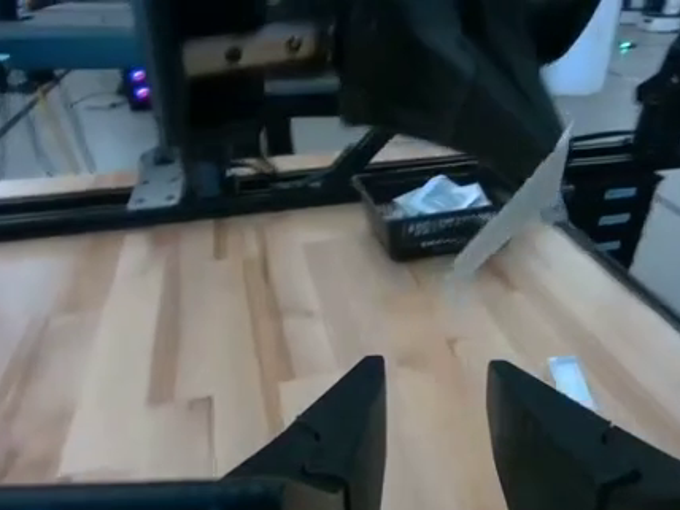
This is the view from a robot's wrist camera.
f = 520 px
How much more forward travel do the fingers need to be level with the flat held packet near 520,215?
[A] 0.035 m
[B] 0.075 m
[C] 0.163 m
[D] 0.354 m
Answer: [B]
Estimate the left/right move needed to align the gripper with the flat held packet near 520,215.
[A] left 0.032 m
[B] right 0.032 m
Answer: [B]
